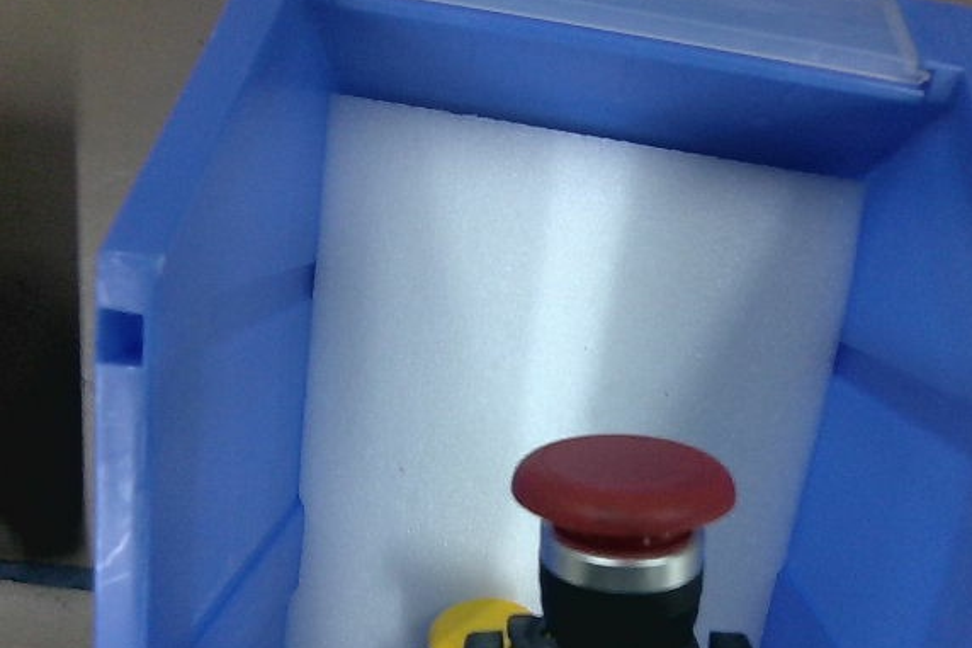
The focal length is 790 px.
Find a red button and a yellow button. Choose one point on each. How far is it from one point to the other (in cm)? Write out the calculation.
Red button: at (617, 494), depth ≈ 13.8 cm
Yellow button: at (466, 618), depth ≈ 27.2 cm
Gap in the image plane ≈ 7.2 cm
Depth gap = 27.2 − 13.8 = 13.4 cm
Distance = √(gap in the image plane² + depth gap²) = √(7.2² + 13.4²) = 15.2 cm
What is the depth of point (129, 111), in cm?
27.1
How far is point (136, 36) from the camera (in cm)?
26.6
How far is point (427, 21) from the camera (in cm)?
20.6
